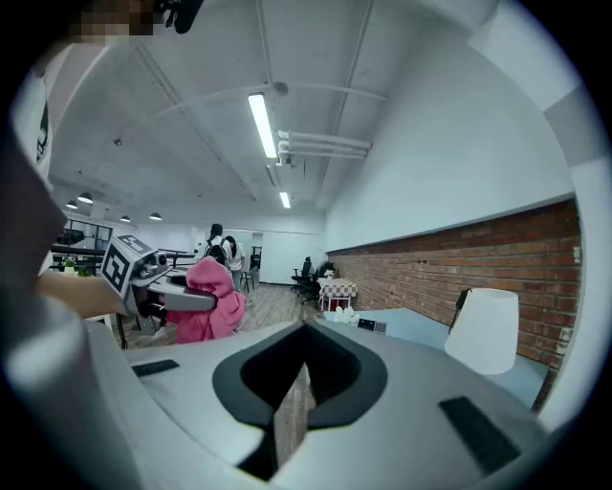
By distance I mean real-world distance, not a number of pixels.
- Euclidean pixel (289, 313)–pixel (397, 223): 253 cm.
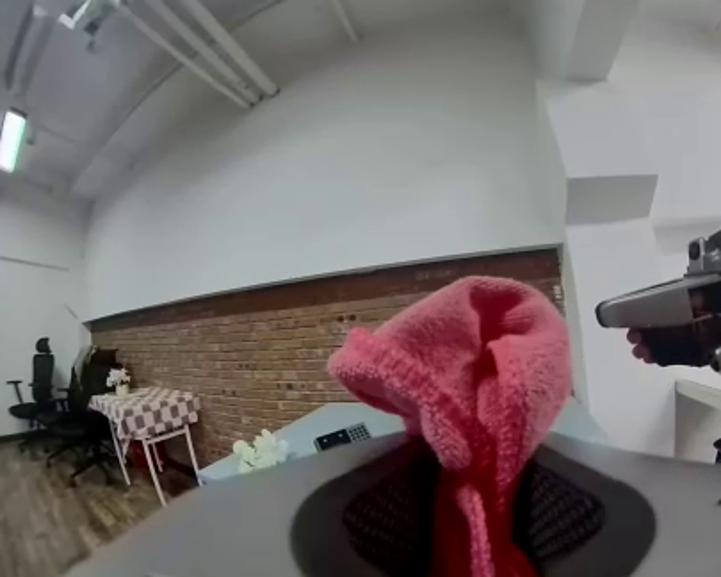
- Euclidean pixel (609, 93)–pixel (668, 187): 52 cm.
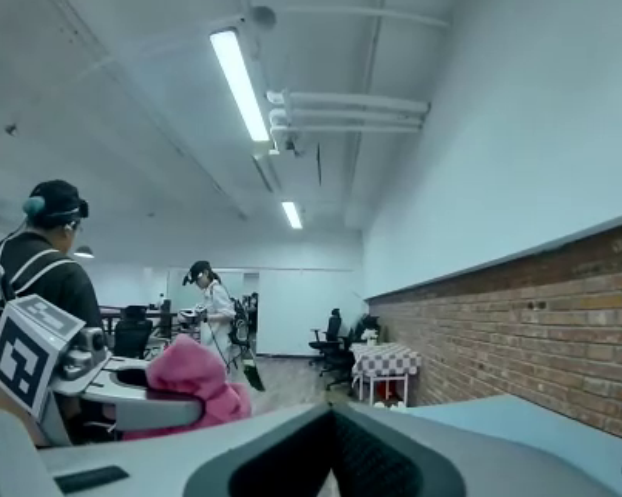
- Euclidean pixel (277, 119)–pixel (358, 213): 295 cm.
